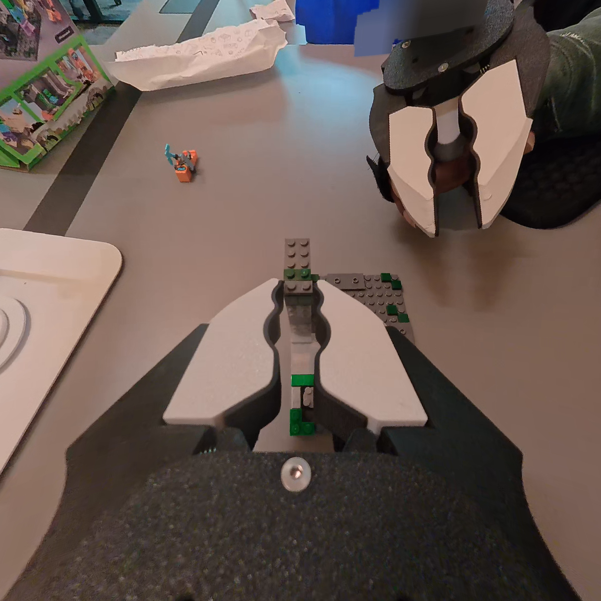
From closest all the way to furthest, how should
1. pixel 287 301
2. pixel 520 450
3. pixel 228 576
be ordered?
pixel 228 576 < pixel 287 301 < pixel 520 450

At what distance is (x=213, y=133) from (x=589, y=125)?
1.388 ft

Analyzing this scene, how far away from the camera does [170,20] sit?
1.900 feet

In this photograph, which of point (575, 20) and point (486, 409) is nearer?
point (486, 409)

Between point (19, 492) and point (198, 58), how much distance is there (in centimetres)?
49.7

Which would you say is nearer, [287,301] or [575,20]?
[287,301]

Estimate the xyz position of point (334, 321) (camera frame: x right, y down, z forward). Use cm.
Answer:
(1.3, 0.8, 9.7)

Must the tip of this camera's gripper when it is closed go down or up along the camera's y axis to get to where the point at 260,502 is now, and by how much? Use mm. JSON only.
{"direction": "down", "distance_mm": 45}

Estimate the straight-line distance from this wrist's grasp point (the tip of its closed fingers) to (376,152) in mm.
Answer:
259

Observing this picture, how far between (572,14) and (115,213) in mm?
1051

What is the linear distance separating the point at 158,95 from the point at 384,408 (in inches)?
19.92

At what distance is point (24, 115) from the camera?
28.7 cm

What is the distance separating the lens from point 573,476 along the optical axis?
16.5cm

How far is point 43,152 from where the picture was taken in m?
0.310

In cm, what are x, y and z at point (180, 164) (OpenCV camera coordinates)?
(-13.8, -15.5, 28.9)

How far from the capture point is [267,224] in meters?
0.263

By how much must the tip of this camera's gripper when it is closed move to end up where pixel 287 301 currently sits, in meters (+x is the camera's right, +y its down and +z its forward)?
(-0.006, 0.010, 0.007)

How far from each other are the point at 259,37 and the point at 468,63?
1.120 ft

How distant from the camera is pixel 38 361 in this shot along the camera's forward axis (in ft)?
0.655

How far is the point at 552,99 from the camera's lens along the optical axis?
238 mm

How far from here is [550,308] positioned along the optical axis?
21.7cm

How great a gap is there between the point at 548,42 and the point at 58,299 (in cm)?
38.2

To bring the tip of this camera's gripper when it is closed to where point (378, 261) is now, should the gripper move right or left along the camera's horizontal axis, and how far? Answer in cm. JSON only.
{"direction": "right", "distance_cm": 7.6}

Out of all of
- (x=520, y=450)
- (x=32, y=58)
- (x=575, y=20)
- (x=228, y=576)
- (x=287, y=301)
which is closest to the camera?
(x=228, y=576)

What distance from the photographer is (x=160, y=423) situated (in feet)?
0.201

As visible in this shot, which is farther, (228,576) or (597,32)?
(597,32)

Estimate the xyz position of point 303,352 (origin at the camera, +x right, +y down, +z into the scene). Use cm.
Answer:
(0.2, 4.1, 19.9)
